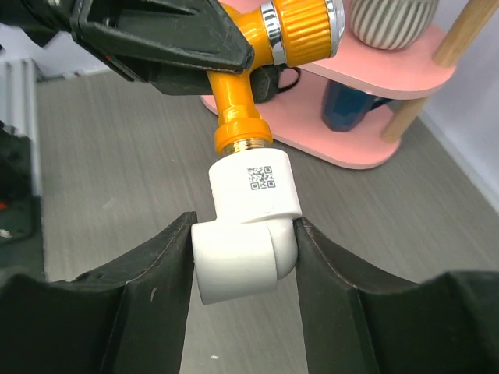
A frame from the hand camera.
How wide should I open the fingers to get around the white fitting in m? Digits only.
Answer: 0.046
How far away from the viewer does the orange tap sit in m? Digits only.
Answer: 0.141
